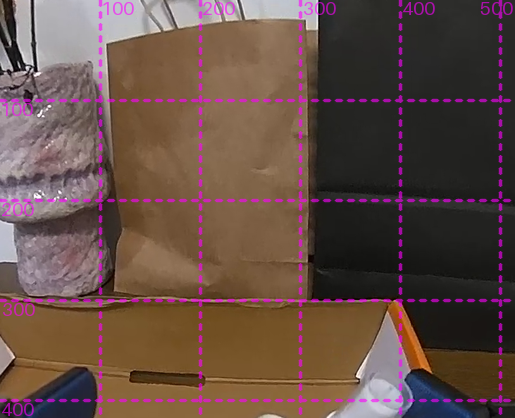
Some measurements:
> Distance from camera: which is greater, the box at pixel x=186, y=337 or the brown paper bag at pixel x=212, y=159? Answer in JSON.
{"estimate": "brown paper bag"}
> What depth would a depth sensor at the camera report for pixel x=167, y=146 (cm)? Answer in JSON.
{"estimate_cm": 43.7}
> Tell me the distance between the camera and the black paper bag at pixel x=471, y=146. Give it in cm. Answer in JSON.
{"estimate_cm": 32.7}
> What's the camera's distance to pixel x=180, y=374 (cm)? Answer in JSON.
{"estimate_cm": 33.9}
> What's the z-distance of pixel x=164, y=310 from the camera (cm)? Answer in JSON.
{"estimate_cm": 32.1}
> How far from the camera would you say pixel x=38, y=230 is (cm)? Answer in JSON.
{"estimate_cm": 44.1}
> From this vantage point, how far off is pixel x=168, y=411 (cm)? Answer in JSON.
{"estimate_cm": 30.0}
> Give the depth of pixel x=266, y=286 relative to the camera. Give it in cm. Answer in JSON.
{"estimate_cm": 42.6}
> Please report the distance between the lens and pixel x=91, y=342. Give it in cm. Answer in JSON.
{"estimate_cm": 33.4}
